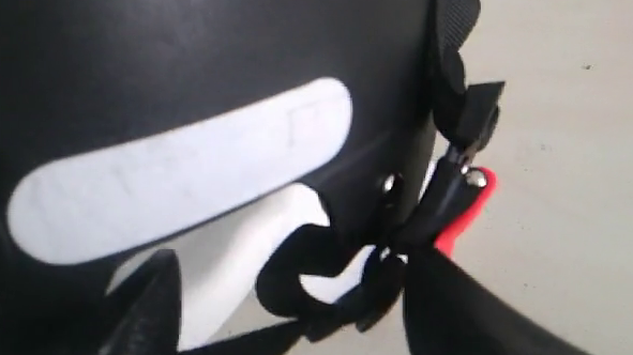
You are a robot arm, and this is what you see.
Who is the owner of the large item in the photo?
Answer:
The photo does not show who owns the item, so this cannot be determined.
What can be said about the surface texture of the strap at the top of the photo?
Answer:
The strap appears to have a woven, fabric-like texture.
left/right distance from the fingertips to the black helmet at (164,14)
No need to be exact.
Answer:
Something like 19 mm to the left.
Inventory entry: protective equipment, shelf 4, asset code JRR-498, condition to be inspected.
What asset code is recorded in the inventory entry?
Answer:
JRR-498
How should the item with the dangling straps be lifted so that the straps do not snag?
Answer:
Grip its rigid body, keeping straps clear.
